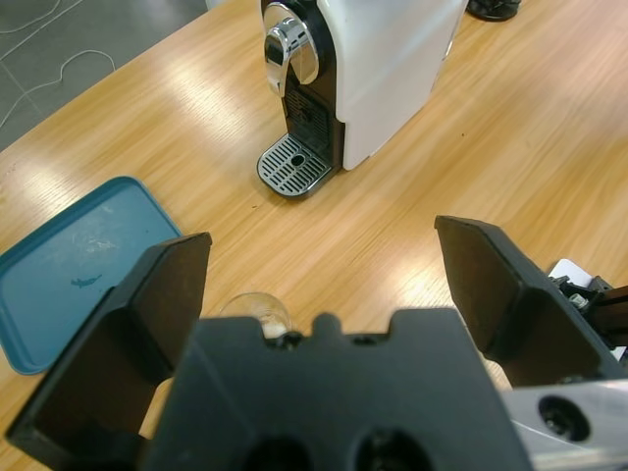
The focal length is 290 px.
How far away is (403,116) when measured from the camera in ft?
1.329

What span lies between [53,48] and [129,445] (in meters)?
2.468

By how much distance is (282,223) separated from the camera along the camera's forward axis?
385mm

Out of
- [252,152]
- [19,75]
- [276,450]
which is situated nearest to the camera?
[276,450]

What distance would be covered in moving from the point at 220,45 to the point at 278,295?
44.4 cm

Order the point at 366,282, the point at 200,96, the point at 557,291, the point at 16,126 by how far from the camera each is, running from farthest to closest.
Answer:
1. the point at 16,126
2. the point at 200,96
3. the point at 366,282
4. the point at 557,291

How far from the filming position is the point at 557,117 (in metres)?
0.431

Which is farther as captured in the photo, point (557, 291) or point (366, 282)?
point (366, 282)

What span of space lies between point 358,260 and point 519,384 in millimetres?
288

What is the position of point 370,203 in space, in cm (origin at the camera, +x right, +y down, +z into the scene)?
(6.7, -6.8, 39.1)

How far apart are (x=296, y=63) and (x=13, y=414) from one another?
481 mm

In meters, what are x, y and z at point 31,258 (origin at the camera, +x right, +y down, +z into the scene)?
(-0.376, 0.005, 0.372)

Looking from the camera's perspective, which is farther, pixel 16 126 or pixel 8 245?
pixel 16 126

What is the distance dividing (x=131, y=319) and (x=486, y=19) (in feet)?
2.269

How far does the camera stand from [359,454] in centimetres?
3.9

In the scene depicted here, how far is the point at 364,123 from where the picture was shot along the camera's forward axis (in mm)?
335

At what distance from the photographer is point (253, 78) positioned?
1.530 feet

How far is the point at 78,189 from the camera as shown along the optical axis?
1.328ft

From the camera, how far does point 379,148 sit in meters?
0.418

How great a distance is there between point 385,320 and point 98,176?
440 mm

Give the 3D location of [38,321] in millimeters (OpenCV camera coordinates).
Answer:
(-343, 81, 347)

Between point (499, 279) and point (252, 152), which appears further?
point (252, 152)

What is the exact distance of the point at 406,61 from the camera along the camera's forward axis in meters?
0.305
